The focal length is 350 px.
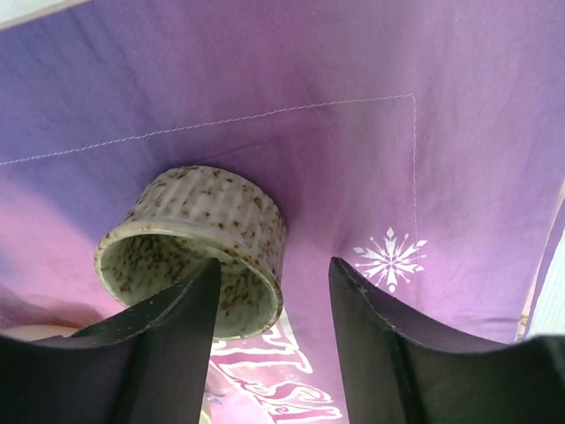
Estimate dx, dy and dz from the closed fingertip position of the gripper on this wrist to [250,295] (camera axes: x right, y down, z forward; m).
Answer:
(-0.010, 0.015, 0.004)

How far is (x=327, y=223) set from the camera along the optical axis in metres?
0.144

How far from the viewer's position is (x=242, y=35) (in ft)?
0.325

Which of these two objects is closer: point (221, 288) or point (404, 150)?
point (404, 150)

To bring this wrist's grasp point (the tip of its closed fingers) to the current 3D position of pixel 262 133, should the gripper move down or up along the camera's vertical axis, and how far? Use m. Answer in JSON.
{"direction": "up", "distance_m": 0.048}

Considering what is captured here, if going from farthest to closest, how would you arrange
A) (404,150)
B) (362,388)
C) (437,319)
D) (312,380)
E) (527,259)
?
(312,380) → (437,319) → (527,259) → (404,150) → (362,388)

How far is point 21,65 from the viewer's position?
4.56 inches

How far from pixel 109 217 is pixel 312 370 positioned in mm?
166

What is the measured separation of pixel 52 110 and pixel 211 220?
75 millimetres

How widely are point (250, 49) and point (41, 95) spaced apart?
80mm

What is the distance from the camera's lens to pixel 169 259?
0.157 meters

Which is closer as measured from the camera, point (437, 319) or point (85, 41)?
point (85, 41)

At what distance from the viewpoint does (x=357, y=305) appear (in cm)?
9.8

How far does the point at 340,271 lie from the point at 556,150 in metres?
0.079

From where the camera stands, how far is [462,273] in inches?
6.01

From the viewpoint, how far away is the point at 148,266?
0.149 meters

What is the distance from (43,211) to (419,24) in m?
0.178

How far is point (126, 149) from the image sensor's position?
133 mm

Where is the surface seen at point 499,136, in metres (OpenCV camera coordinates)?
(0.068, -0.025, 0.108)

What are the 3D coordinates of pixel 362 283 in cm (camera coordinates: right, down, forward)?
(2.6, 2.2, 11.1)

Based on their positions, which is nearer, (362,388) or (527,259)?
(362,388)

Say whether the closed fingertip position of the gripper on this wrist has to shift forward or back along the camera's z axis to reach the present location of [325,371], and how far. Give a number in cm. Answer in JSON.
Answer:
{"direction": "forward", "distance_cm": 8.7}

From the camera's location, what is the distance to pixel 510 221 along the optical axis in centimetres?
13.0

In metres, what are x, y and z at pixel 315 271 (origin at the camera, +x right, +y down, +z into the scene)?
(0.016, 0.027, 0.166)

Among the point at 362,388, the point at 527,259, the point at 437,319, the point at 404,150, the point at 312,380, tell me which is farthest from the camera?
the point at 312,380

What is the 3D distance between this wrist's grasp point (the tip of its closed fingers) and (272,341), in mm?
92
